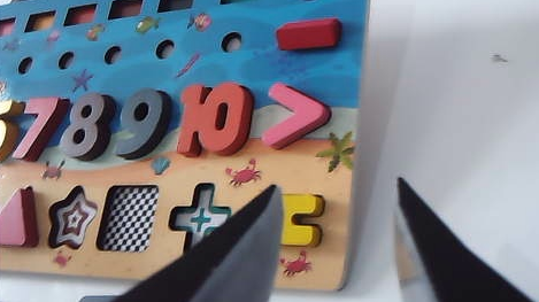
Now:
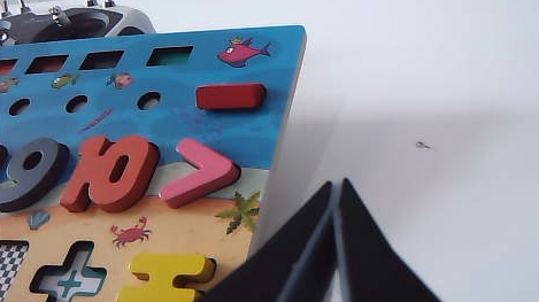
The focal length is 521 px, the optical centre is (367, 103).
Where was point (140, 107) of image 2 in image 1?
[225, 48]
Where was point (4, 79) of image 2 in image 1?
[90, 26]
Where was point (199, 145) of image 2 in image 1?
[289, 89]
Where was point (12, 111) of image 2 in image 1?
[107, 60]
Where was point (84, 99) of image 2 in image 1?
[170, 43]
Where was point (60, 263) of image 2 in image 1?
[189, 203]
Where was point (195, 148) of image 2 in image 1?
[287, 93]
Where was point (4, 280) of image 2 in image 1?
[144, 219]
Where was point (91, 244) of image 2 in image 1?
[211, 185]
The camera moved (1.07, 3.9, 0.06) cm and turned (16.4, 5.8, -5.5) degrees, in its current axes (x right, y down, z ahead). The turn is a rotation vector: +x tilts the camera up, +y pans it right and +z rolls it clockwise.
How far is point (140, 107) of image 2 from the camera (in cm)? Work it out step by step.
Match in image 1: (225, 48)
Lens distortion: small
Corrected for the turn = (225, 48) rotated by (-16.4, -5.8, 5.5) degrees = (164, 182)
Parallax in y = 182 - 107 = 75 px
Pixels from centre = 182 - 103 = 79 px
Depth = (focal length * move down - pixels from centre * move ahead) / parallax = (521 * 3.9 - 79 * 0.06) / 75 = (2031.9 - 4.74) / 75 = 2027.16 / 75 = 27.0 cm
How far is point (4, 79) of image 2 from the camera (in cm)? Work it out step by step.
Match in image 1: (90, 26)
Lens distortion: small
Corrected for the turn = (90, 26) rotated by (-16.4, -5.8, 5.5) degrees = (23, 146)
Parallax in y = 146 - 79 = 67 px
Pixels from centre = 146 - 103 = 43 px
Depth = (focal length * move down - pixels from centre * move ahead) / parallax = (521 * 3.9 - 43 * 0.06) / 67 = (2031.9 - 2.58) / 67 = 2029.32 / 67 = 30.3 cm
